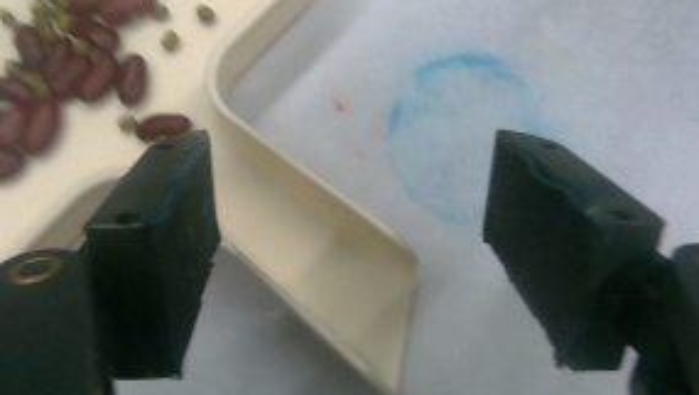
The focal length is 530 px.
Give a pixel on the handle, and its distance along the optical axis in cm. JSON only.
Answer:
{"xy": [320, 244], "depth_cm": 13.5}

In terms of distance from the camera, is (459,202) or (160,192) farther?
(459,202)

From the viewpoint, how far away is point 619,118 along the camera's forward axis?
0.146 metres

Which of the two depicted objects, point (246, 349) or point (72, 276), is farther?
point (246, 349)

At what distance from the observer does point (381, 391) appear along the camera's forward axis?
12.4cm

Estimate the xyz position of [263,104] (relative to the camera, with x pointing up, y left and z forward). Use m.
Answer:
(0.026, 0.024, 0.148)

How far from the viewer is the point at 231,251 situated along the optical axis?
13.3 centimetres

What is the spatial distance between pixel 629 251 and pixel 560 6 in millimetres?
110

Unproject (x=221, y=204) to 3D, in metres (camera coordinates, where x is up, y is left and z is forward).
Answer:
(-0.002, 0.034, 0.138)

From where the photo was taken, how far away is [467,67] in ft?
0.496

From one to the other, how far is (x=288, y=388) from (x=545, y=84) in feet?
0.346

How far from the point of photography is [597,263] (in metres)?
0.071

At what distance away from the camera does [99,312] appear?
0.065 metres

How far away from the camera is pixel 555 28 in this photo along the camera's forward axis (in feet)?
0.509

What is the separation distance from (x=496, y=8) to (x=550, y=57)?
0.021 metres

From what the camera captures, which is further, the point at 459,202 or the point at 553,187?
the point at 459,202

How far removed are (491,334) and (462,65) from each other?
7.4 centimetres

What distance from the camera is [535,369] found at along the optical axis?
12.6 centimetres
